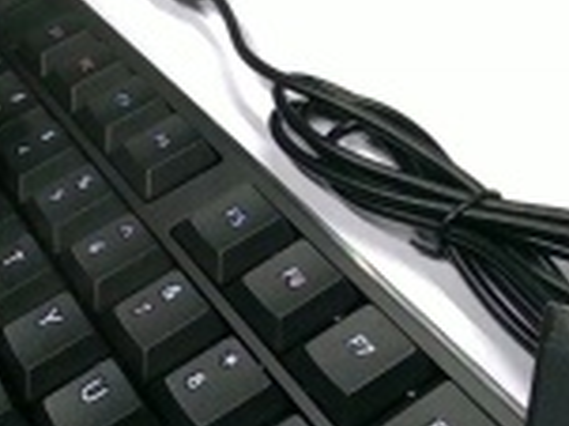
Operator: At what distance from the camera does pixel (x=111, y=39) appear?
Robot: ~21.0 cm
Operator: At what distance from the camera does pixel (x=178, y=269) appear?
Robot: ~15.4 cm
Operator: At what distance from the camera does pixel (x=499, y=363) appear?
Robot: ~15.6 cm
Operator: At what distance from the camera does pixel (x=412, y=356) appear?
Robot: ~13.3 cm
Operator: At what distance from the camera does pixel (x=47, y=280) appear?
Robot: ~15.4 cm
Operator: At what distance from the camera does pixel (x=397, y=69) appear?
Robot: ~22.0 cm
